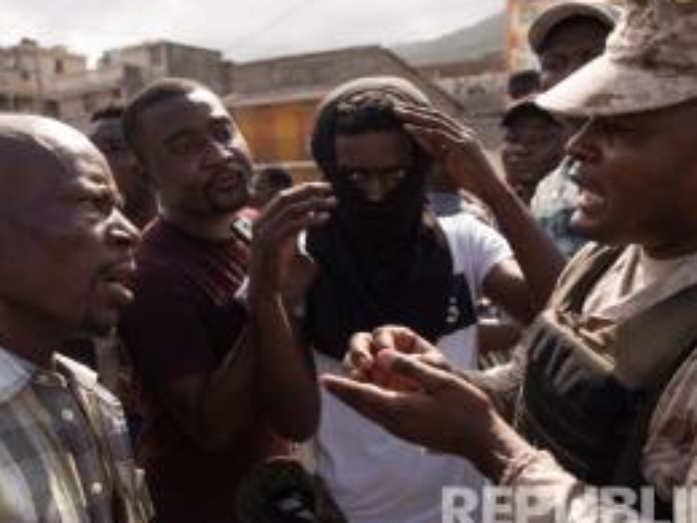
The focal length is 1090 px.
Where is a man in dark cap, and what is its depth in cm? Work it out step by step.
Pixel: (558, 63)
Opposite edges: (561, 253), (575, 1)
Span in the image = √((575 - 561)² + (253 - 1)²) = 252 px
Real span ≈ 45.8 cm
Depth = focal length · real span / span in the image = 1090 · 45.8 / 252 = 198.1 cm
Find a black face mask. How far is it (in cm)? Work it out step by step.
Pixel: (376, 245)
Opposite edges: (368, 81), (379, 325)
Span in the image = √((379 - 368)² + (325 - 81)²) = 244 px
Real span ≈ 36.1 cm
Depth = focal length · real span / span in the image = 1090 · 36.1 / 244 = 161.3 cm
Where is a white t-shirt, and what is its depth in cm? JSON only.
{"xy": [395, 462], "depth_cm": 155.1}
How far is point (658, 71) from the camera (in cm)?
103.7
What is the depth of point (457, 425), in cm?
109.2
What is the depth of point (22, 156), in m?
1.043
